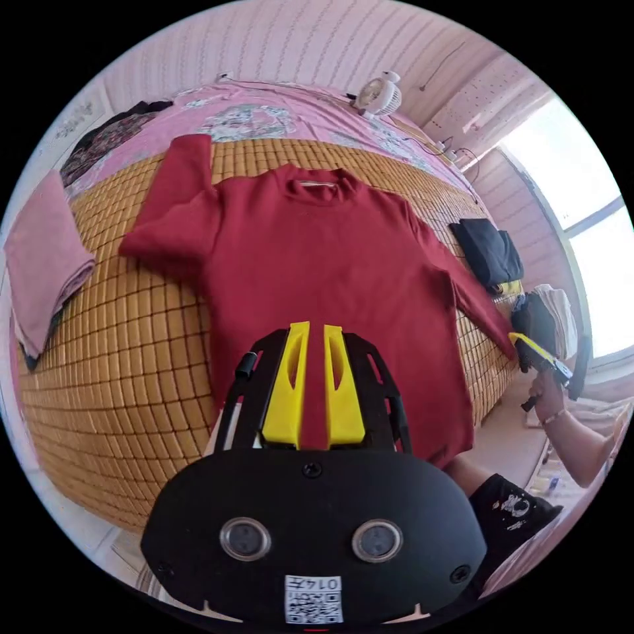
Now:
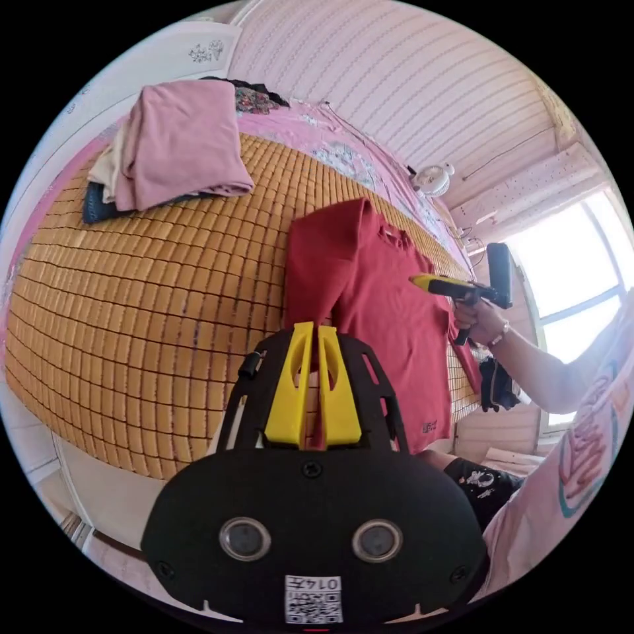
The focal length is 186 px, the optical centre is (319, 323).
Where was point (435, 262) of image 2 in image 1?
[413, 194]
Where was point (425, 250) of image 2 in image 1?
[392, 183]
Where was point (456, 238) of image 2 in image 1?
[437, 155]
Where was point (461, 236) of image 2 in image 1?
[444, 151]
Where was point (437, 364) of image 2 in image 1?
[442, 363]
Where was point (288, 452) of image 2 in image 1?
on the gripper
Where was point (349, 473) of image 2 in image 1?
on the gripper
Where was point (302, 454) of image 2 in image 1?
on the gripper
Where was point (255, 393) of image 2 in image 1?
on the gripper
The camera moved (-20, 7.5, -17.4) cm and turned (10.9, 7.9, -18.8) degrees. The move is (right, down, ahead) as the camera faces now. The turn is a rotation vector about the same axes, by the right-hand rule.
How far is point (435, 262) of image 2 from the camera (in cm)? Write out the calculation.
Match in image 1: (413, 194)
Lens distortion: too large to triangulate
Depth ≈ 69.0 cm
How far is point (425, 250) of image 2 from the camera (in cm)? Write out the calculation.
Match in image 1: (392, 183)
Lens distortion: too large to triangulate
Depth ≈ 66.4 cm
